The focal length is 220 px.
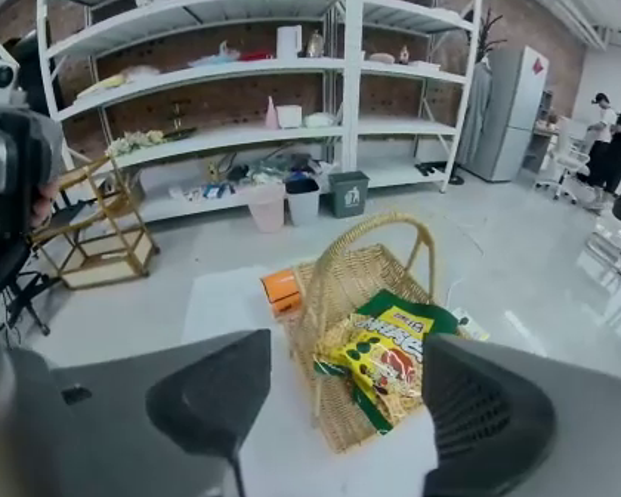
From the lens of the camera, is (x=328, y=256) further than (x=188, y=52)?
No

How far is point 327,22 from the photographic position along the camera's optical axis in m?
1.26

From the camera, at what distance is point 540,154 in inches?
80.93

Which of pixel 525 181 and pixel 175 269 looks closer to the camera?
pixel 175 269

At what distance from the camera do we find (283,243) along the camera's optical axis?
4.705ft

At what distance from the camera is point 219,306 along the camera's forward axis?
0.55 meters

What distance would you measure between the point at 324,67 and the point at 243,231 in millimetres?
1190

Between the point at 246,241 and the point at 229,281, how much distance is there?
888 mm

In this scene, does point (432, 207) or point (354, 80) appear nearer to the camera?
point (354, 80)

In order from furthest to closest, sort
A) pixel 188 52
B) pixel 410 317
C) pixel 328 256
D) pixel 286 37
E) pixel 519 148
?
pixel 519 148, pixel 188 52, pixel 286 37, pixel 410 317, pixel 328 256

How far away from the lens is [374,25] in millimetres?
1293

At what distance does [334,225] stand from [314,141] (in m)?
1.00

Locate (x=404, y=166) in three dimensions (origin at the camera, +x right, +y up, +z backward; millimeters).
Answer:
(864, 765, -1861)

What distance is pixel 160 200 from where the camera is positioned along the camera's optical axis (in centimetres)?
165.7

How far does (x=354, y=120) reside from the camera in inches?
51.41

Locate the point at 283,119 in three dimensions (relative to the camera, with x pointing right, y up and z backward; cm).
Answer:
(-19.5, 81.5, -128.8)

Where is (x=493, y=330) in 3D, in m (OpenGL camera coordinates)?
(0.815, -0.402, -0.792)

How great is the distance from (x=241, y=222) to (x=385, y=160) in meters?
1.45

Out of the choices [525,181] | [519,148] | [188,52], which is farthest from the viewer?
[525,181]

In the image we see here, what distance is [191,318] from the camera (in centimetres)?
52.7

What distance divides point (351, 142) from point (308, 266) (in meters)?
1.35

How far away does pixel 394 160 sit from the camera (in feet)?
6.49

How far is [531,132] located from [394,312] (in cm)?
299.9
